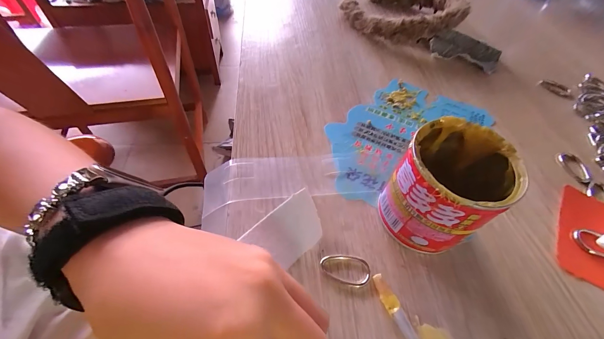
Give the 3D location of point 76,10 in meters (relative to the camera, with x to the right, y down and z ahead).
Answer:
(-0.892, -0.632, 1.071)

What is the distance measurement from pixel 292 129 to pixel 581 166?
262 mm

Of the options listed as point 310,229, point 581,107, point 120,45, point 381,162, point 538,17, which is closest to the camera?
point 310,229

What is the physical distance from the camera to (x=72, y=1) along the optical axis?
3.437 ft

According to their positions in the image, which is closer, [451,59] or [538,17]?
[451,59]

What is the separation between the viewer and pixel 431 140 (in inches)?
7.27

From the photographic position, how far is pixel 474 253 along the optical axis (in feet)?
0.630

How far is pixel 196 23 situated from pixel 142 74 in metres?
0.326

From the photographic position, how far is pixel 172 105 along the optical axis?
68.8 centimetres

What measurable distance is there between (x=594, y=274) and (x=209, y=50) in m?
1.400

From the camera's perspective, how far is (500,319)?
0.559ft

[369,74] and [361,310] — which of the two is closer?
[361,310]

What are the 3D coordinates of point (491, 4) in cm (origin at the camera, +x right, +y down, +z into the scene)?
(37.3, -32.7, 53.4)

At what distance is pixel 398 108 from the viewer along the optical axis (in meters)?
0.272

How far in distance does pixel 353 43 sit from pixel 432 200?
270 millimetres

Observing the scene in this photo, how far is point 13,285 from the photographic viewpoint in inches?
11.14

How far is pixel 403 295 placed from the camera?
173 mm

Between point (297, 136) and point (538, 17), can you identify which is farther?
point (538, 17)

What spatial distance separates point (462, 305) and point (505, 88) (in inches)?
10.68

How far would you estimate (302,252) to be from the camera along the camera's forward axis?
179 millimetres

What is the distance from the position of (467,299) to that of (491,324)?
18 mm

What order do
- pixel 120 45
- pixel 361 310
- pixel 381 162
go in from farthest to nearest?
pixel 120 45, pixel 381 162, pixel 361 310

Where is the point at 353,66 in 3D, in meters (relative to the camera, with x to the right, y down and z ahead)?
(0.060, -0.121, 0.316)
